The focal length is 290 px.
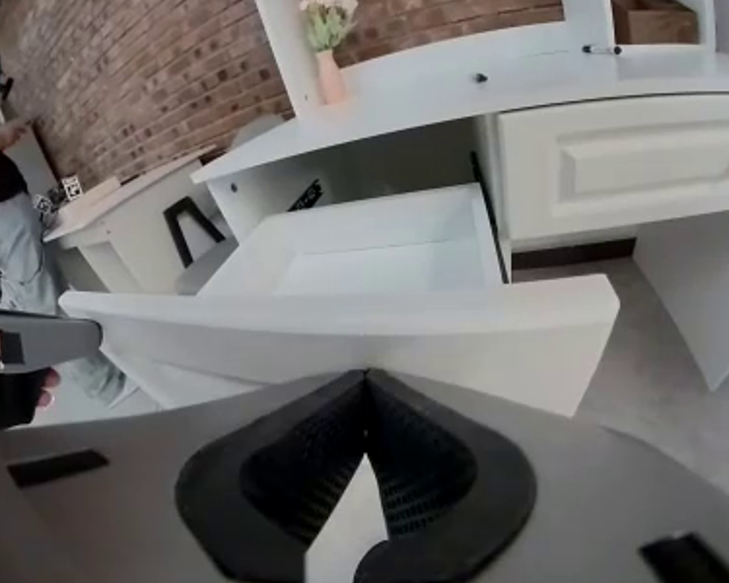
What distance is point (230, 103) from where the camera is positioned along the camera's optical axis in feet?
2.929

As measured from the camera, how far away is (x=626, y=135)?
0.200 meters

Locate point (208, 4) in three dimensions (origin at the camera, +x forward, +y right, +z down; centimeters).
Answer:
(63.2, -55.4, -94.8)

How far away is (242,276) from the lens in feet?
1.323

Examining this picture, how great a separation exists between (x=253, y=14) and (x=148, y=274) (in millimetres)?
924

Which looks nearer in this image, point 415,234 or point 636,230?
point 415,234

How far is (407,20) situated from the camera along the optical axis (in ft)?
1.975

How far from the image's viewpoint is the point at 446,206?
0.365m

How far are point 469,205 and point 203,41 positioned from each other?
1.123 m

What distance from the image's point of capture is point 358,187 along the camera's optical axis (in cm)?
87.6

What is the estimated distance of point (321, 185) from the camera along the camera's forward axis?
2.207 feet

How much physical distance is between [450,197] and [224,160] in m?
0.326

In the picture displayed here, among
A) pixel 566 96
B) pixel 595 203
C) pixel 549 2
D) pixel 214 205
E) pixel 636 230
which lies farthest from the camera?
pixel 214 205

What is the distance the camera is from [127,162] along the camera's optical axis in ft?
3.935

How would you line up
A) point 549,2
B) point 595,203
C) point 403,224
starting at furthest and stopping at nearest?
point 549,2 → point 403,224 → point 595,203

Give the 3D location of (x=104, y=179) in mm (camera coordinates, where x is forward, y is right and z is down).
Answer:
(1333, -1581, -587)

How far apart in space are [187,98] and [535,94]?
125.7 cm

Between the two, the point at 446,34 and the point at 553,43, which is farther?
the point at 446,34

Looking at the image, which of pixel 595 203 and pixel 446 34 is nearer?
pixel 595 203

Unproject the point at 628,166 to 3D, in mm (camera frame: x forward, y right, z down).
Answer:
(220, 273, -113)

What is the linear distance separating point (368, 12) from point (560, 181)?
794 millimetres

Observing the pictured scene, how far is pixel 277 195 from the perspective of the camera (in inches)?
20.59

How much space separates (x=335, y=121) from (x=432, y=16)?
611 millimetres
